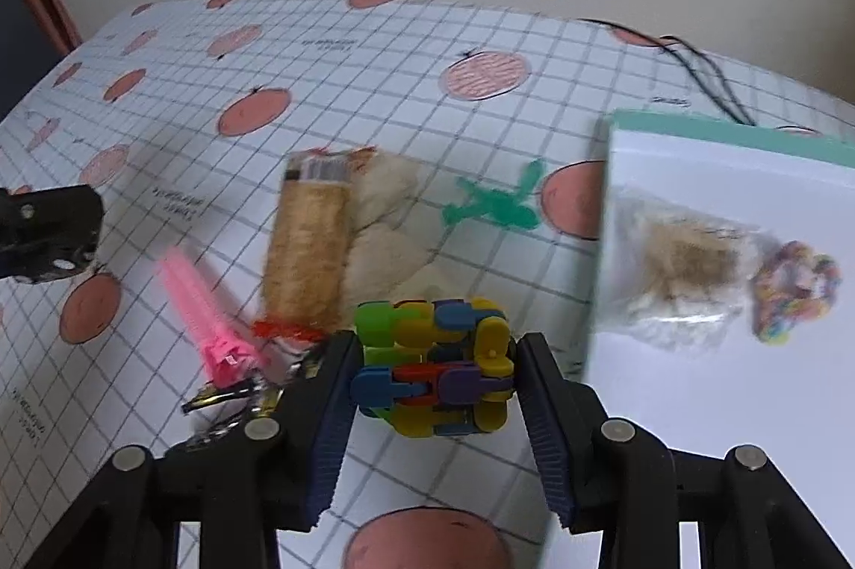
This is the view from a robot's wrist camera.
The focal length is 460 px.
Seen from the camera, the multicoloured block toy lies at a depth of 4.1 inches.
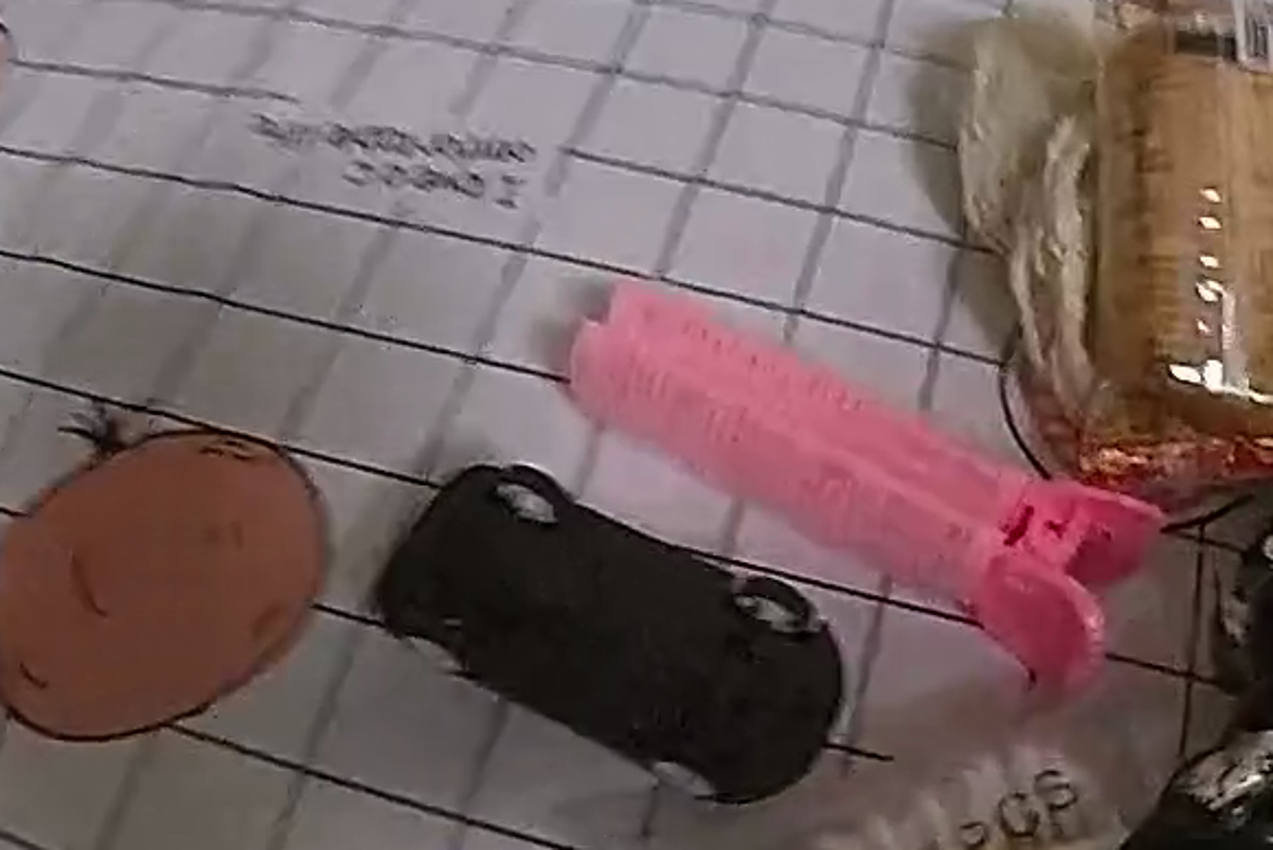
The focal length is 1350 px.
Seen from the camera, the pink comb lies at a depth of 8.9 inches.
